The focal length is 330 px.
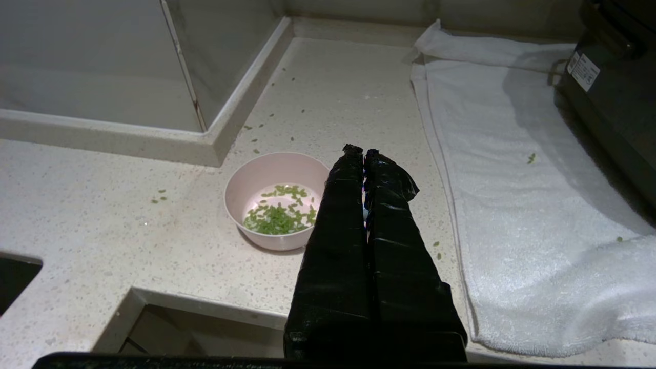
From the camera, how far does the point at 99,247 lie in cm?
35.8

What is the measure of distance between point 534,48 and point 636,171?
34.0cm

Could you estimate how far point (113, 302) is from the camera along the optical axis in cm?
31.9

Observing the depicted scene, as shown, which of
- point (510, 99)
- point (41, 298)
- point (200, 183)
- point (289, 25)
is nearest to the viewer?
point (41, 298)

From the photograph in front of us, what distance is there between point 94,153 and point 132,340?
0.260m

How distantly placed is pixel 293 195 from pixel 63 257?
0.820ft

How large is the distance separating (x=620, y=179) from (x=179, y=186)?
21.88 inches

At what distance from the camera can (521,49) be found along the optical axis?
61.0 centimetres

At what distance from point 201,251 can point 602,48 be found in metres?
0.536

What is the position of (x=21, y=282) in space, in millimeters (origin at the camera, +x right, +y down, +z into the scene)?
(-314, 93, 342)

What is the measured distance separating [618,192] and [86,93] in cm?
66.2

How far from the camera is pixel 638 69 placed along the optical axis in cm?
36.8

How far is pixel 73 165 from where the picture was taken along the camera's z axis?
441 millimetres

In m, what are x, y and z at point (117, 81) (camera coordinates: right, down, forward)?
(-0.245, -0.127, 0.386)

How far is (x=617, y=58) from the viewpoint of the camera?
1.277ft

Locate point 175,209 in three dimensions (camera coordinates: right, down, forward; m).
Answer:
(-0.181, 0.022, 0.395)

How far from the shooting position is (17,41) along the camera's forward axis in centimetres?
37.1

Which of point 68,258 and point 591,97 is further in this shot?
point 591,97

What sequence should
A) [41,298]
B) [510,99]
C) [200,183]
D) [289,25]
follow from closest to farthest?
[41,298] < [200,183] < [510,99] < [289,25]

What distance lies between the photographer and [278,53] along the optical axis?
24.79 inches

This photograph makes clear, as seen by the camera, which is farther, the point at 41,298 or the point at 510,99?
the point at 510,99

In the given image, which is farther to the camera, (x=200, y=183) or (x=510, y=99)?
(x=510, y=99)

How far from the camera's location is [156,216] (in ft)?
1.272
